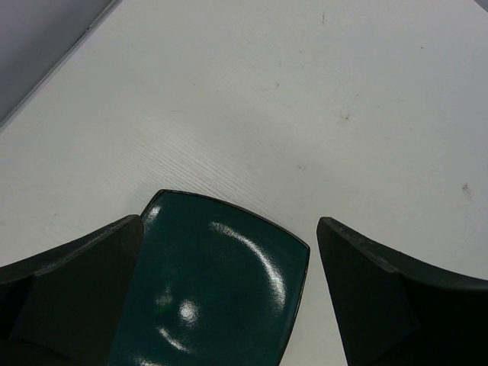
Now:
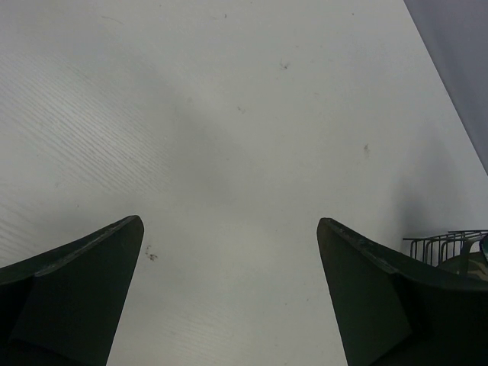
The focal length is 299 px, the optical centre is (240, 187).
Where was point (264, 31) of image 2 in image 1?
[319, 89]
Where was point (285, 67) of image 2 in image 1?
[346, 118]
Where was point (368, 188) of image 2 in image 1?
[478, 236]
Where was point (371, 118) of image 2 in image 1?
[467, 153]
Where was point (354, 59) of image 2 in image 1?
[432, 93]
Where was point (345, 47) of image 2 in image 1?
[417, 84]
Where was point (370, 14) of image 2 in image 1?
[445, 42]
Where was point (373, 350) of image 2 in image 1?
on the gripper
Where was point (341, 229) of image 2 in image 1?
on the gripper
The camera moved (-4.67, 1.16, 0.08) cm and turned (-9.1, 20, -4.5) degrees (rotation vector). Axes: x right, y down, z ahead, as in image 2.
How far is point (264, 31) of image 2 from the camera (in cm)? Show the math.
Same point in image 1: (319, 89)
Lens distortion: small
Without the rotation = (319, 89) rotated by (9.1, -20, 4.5) degrees = (224, 40)
Disparity in x = 224 − 264 = -40 px
Pixels from centre = 224 − 240 = -16 px
Depth = (focal length × move right − pixels from centre × move ahead) / disparity = (299 × (-4.67) − (-16) × 0.08) / (-40) = (-1396.33 − (-1.28)) / (-40) = -1395.05 / (-40) = 34.9 cm
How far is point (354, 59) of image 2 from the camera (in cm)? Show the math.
Same point in image 1: (432, 93)
Lens distortion: small
Without the rotation = (432, 93) rotated by (9.1, -20, 4.5) degrees = (321, 66)
Disparity in x = 321 − 354 = -33 px
Pixels from centre = 321 − 240 = 81 px
Depth = (focal length × move right − pixels from centre × move ahead) / disparity = (299 × (-4.67) − 81 × 0.08) / (-33) = (-1396.33 − 6.48) / (-33) = -1402.81 / (-33) = 42.5 cm
